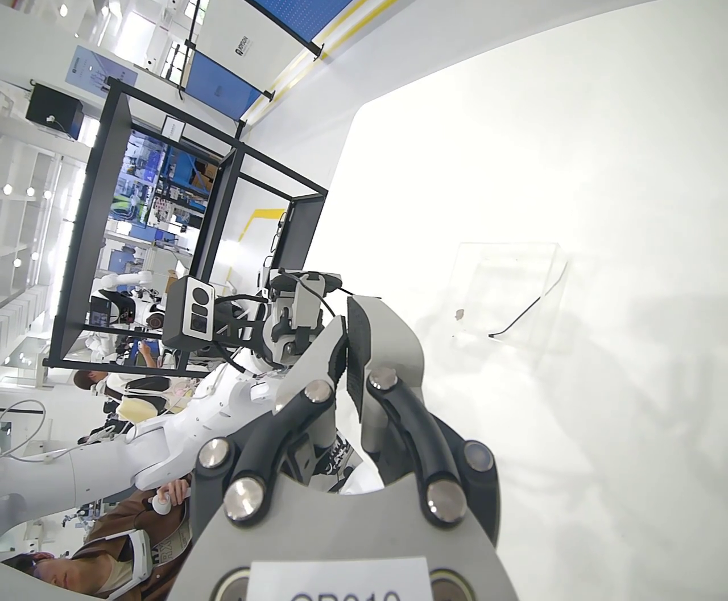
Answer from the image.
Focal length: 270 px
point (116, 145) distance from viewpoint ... 31.0 in
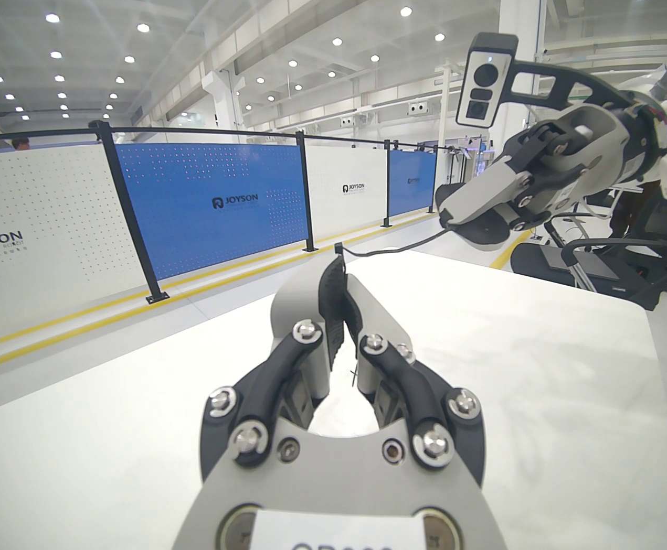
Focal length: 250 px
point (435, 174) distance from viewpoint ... 149.3 in
